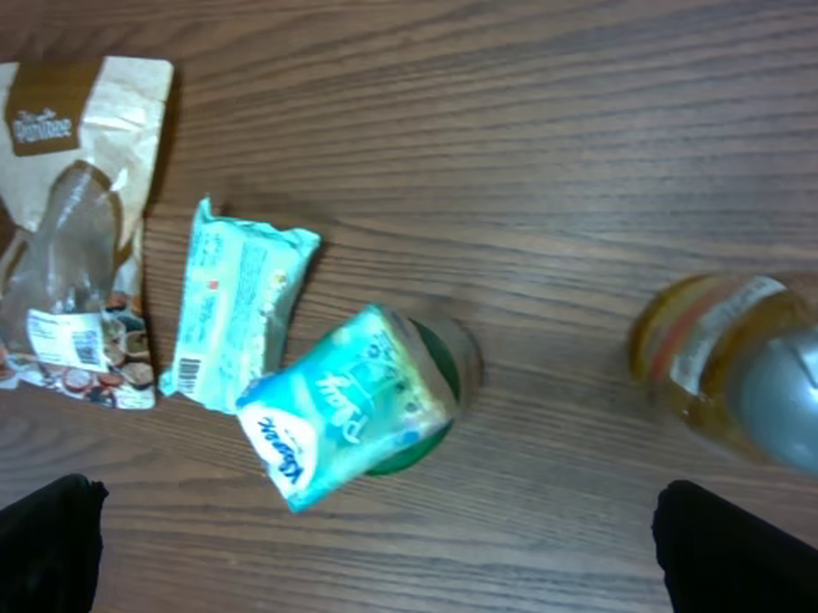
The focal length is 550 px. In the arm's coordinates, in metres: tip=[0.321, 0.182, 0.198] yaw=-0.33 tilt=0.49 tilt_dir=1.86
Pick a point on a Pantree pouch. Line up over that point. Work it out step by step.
Pantree pouch: at (50, 334)
Where the gripper would land: (508, 356)
Offset right in the image ~ -0.272 m
Offset up in the image ~ 0.005 m
Image right, in the arm's axes = (cos(yaw), sin(yaw)) = (cos(-0.33), sin(-0.33)) = (0.946, -0.324)
Image up, in the arm's axes = (-sin(yaw), cos(yaw)) = (0.324, 0.946)
Move = offset right * image right + offset up * image up = -0.272 * (0.946, -0.324) + 0.005 * (0.324, 0.946) = (-0.256, 0.093) m
New position = tip + move = (0.321, 0.182) + (-0.256, 0.093) = (0.065, 0.275) m
Length of the move = sqrt((-0.256)**2 + 0.093**2) = 0.272 m
Already lined up (within 0.02 m)? 0.272 >= 0.02, so no
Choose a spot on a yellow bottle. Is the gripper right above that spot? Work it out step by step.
Yellow bottle: at (766, 363)
Where the gripper would land: (508, 356)
Offset right in the image ~ 0.070 m
Offset up in the image ~ 0.022 m
Image right, in the arm's axes = (cos(yaw), sin(yaw)) = (cos(-0.33), sin(-0.33)) = (0.946, -0.324)
Image up, in the arm's axes = (-sin(yaw), cos(yaw)) = (0.324, 0.946)
Move = offset right * image right + offset up * image up = 0.070 * (0.946, -0.324) + 0.022 * (0.324, 0.946) = (0.073, -0.002) m
New position = tip + move = (0.321, 0.182) + (0.073, -0.002) = (0.394, 0.180) m
Length of the move = sqrt(0.073**2 + (-0.002)**2) = 0.073 m
Lined up (within 0.02 m)? 0.073 >= 0.02, so no
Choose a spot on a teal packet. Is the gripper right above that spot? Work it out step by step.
Teal packet: at (247, 264)
Where the gripper would land: (508, 356)
Offset right in the image ~ -0.141 m
Offset up in the image ~ 0.048 m
Image right, in the arm's axes = (cos(yaw), sin(yaw)) = (cos(-0.33), sin(-0.33)) = (0.946, -0.324)
Image up, in the arm's axes = (-sin(yaw), cos(yaw)) = (0.324, 0.946)
Move = offset right * image right + offset up * image up = -0.141 * (0.946, -0.324) + 0.048 * (0.324, 0.946) = (-0.118, 0.091) m
New position = tip + move = (0.321, 0.182) + (-0.118, 0.091) = (0.203, 0.273) m
Length of the move = sqrt((-0.118)**2 + 0.091**2) = 0.149 m
Lined up (within 0.02 m)? 0.149 >= 0.02, so no
